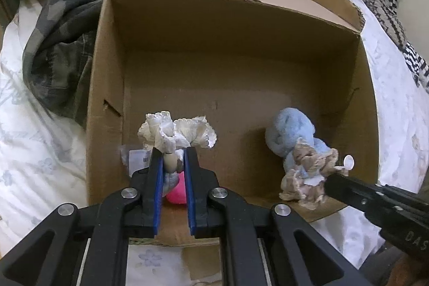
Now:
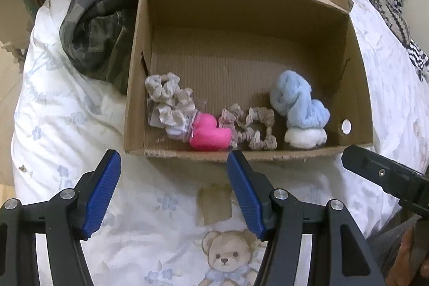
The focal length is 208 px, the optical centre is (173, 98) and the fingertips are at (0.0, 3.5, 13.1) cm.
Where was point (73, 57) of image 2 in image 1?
[34, 94]
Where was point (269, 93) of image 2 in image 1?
[264, 131]
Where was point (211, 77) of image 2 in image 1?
[196, 114]
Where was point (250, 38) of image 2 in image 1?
[243, 62]
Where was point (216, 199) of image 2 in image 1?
[203, 254]
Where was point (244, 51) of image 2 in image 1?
[236, 79]
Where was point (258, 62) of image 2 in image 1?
[252, 92]
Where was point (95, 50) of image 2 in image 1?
[58, 86]
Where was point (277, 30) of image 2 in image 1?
[276, 52]
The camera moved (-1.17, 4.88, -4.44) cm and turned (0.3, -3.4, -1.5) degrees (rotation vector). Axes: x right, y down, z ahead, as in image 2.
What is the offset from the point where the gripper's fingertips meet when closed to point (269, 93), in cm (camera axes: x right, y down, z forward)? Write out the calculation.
Match in image 1: (264, 131)
Lens distortion: small
Without the rotation = (264, 131) rotated by (-0.3, 3.4, 1.5) degrees = (278, 136)
Parallax in y = 136 - 93 = 43 px
Pixels from centre = 136 - 98 = 38 px
Depth = (focal length * move down - pixels from centre * move ahead) / parallax = (208 * 4.88 - 38 * (-4.44)) / 43 = (1015.04 - (-168.72)) / 43 = 1183.76 / 43 = 27.5 cm
Right of the camera ≈ 13.7 cm
Down from the camera ≈ -0.7 cm
From the fingertips = (right, down, depth) - fingertips = (13.7, -0.7, 27.5) - (0.0, 3.5, 13.1) = (13.7, -4.2, 14.4) cm
Would the fingertips close on that exact spot? no
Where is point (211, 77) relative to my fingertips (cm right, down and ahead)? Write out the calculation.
Match in image 1: (196, 114)
Lens distortion: small
Without the rotation = (196, 114) rotated by (-0.3, 3.4, 1.5) degrees = (208, 116)
Parallax in y = 116 - 77 = 39 px
Pixels from centre = 116 - 98 = 18 px
Depth = (focal length * move down - pixels from centre * move ahead) / parallax = (208 * 4.88 - 18 * (-4.44)) / 39 = (1015.04 - (-79.92)) / 39 = 1094.96 / 39 = 28.1 cm
Right of the camera = (x - centre x) * depth / focal length = (211 - 173) * 28.1 / 208 = 5.1 cm
Down from the camera = (y - centre y) * depth / focal length = (77 - 98) * 28.1 / 208 = -2.8 cm
From the fingertips = (right, down, depth) - fingertips = (5.1, -2.8, 28.1) - (0.0, 3.5, 13.1) = (5.1, -6.3, 15.0) cm
Would the fingertips close on that exact spot? no
